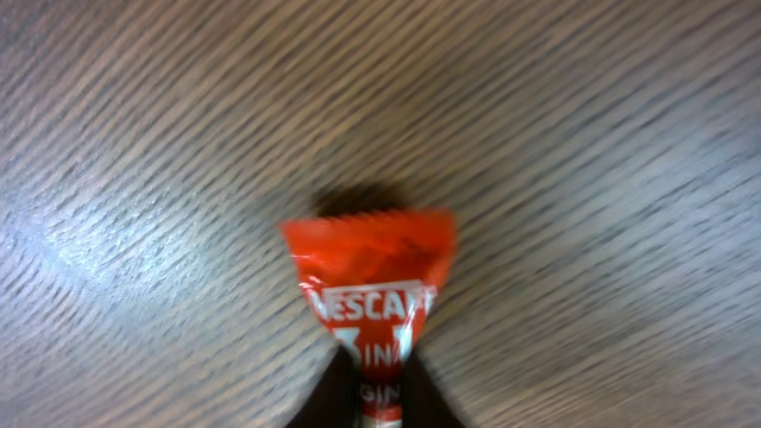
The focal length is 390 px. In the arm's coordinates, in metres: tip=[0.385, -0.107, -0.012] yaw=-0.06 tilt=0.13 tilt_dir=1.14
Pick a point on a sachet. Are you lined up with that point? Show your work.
Sachet: pixel (369, 274)
Going straight down, the gripper lands at: (376, 354)
Error right in the picture ≈ -0.002 m
Error up in the picture ≈ 0.027 m
Picture right, in the arm's axes = (cos(yaw), sin(yaw)) = (cos(-0.06), sin(-0.06)) = (0.998, -0.060)
Picture up, in the arm's axes = (-sin(yaw), cos(yaw)) = (0.060, 0.998)
Move = error right · picture right + error up · picture up = -0.002 · (0.998, -0.060) + 0.027 · (0.060, 0.998) = (0.000, 0.027) m
Target = tip + move = (0.385, -0.107) + (0.000, 0.027) = (0.385, -0.080) m
Distance to move = √(0.000² + 0.027²) = 0.027 m
Lined up (within 0.02 m)? 0.027 ≥ 0.02, so no
